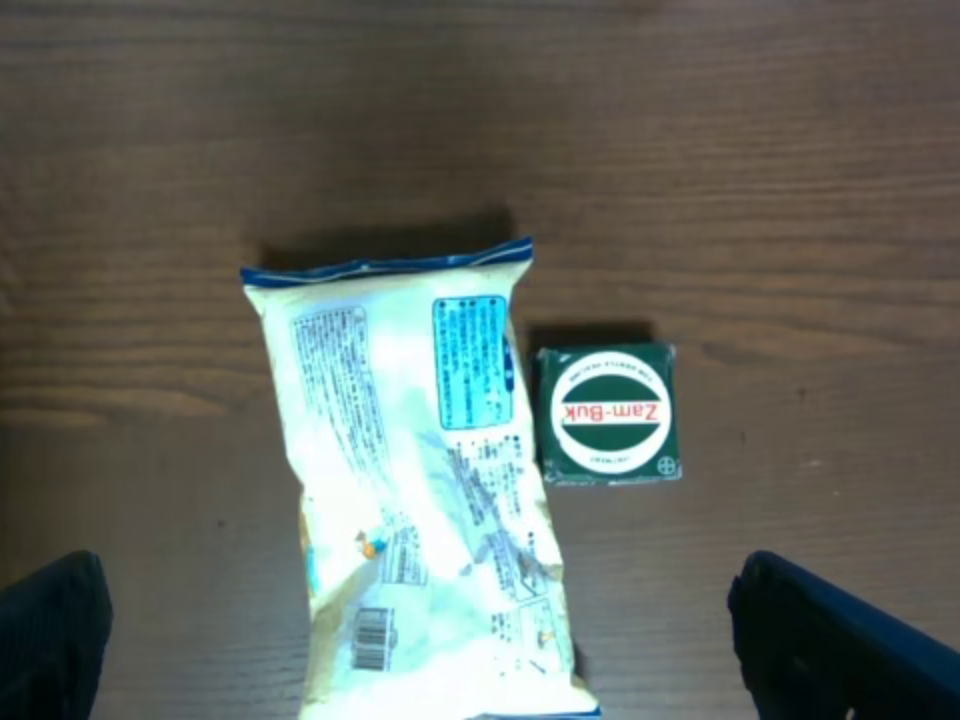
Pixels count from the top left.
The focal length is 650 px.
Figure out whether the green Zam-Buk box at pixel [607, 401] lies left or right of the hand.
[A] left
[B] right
[B] right
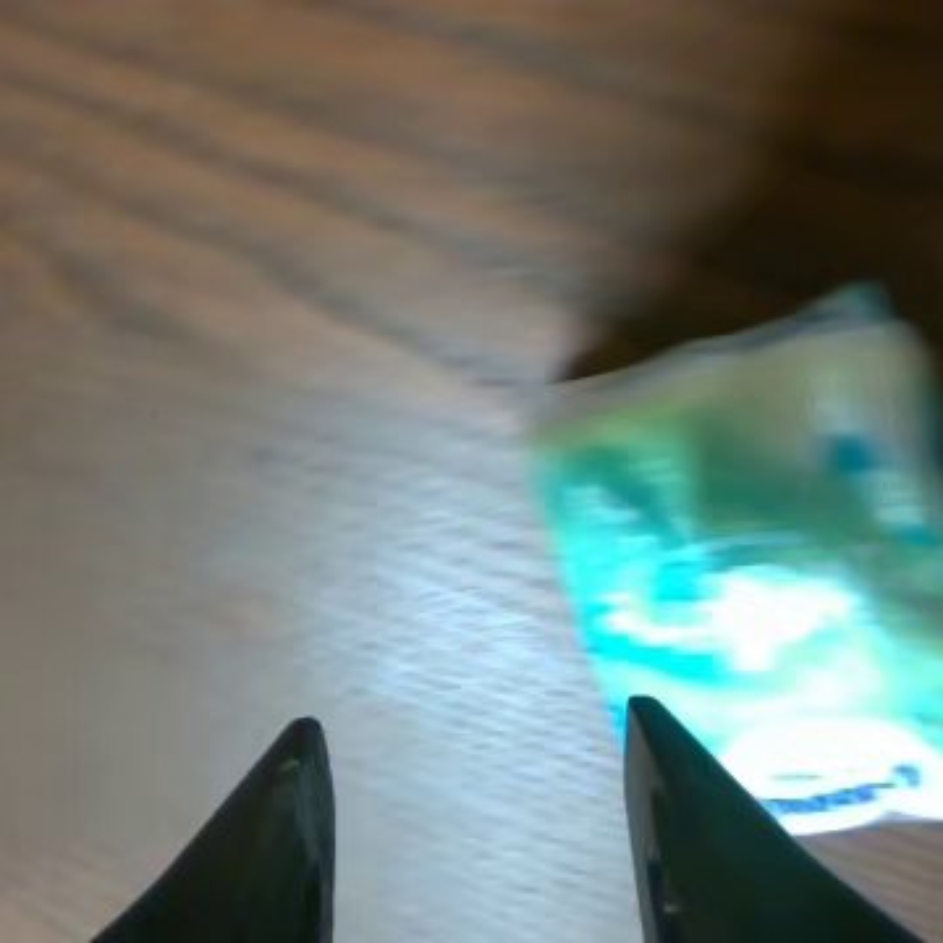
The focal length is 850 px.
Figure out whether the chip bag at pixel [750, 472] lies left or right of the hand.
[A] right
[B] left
[A] right
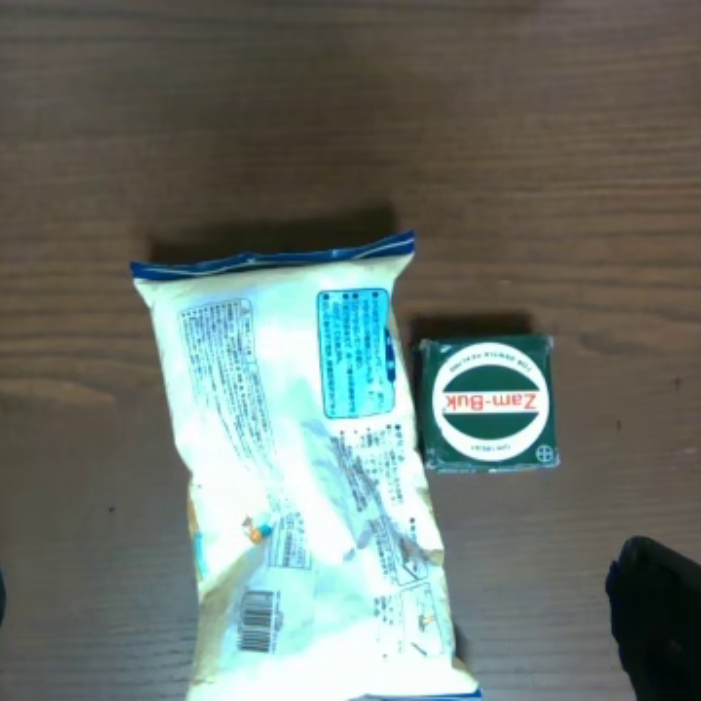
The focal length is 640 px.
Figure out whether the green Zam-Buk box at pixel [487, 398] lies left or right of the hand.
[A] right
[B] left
[A] right
